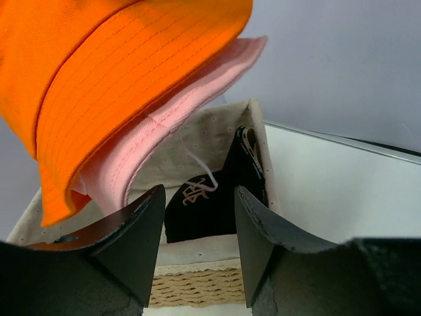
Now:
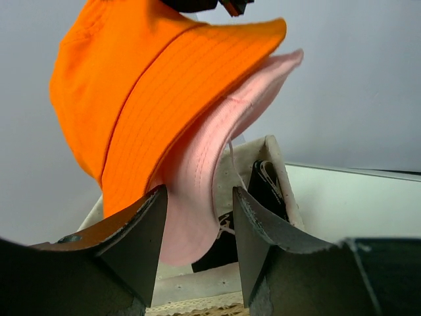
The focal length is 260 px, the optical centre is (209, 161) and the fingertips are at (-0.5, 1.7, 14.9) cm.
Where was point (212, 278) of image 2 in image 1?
[189, 250]
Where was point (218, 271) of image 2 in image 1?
[195, 244]
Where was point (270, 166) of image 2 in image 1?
[251, 133]
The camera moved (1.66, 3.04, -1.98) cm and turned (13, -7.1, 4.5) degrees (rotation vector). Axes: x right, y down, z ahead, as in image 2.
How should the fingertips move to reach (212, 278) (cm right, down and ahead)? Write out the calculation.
In image 1: (189, 250)
Lens distortion: small
With the camera's turn undone = (189, 250) rotated by (-13, 7.1, -4.5) degrees = (231, 323)
Disparity in y = 323 - 278 = 45 px
Pixels from centre = 323 - 161 = 162 px
Depth = (focal length * move down - pixels from centre * move ahead) / disparity = (260 * 3.04 - 162 * (-1.98)) / 45 = (790.4 - (-320.76)) / 45 = 1111.16 / 45 = 24.7 cm
Right of the camera ~ 0.4 cm
Down from the camera ~ 11.3 cm
From the fingertips = (right, down, depth) - fingertips = (0.4, 11.3, 24.7) - (-0.5, 1.7, 14.9) = (0.9, 9.6, 9.8) cm
Between the fingers? no
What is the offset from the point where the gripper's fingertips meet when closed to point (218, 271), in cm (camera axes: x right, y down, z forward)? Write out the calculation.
In image 1: (195, 244)
Lens distortion: small
With the camera's turn undone = (195, 244) rotated by (-13, 7.1, -4.5) degrees = (237, 315)
Disparity in y = 315 - 271 = 44 px
Pixels from centre = 315 - 161 = 154 px
Depth = (focal length * move down - pixels from centre * move ahead) / disparity = (260 * 3.04 - 154 * (-1.98)) / 44 = (790.4 - (-304.92)) / 44 = 1095.32 / 44 = 24.9 cm
Right of the camera = (x - centre x) * depth / focal length = (218 - 209) * 24.9 / 260 = 0.9 cm
Down from the camera = (y - centre y) * depth / focal length = (271 - 161) * 24.9 / 260 = 10.5 cm
From the fingertips = (right, down, depth) - fingertips = (0.9, 10.5, 24.9) - (-0.5, 1.7, 14.9) = (1.4, 8.8, 10.0) cm
Between the fingers? no
